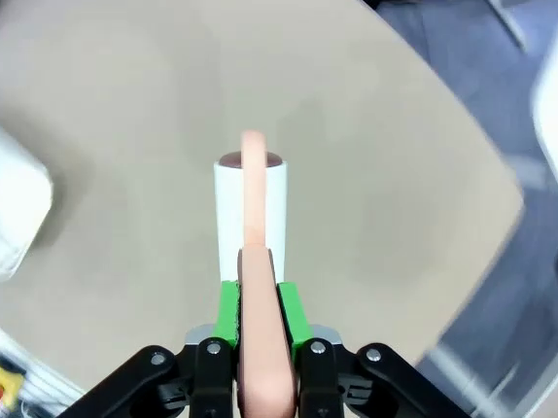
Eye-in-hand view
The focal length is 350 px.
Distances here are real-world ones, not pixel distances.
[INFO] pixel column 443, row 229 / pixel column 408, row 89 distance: 186 mm.
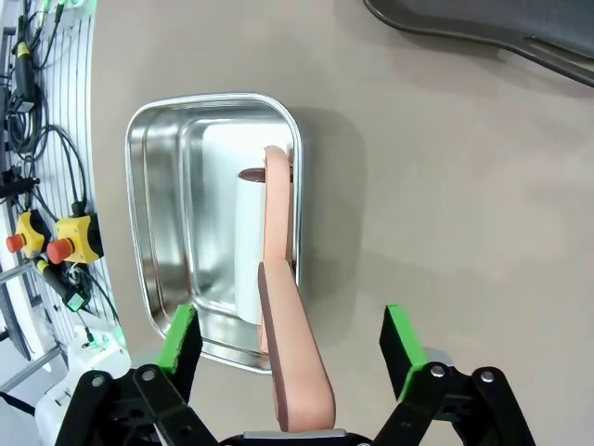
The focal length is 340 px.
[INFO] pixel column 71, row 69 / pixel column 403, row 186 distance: 600 mm.
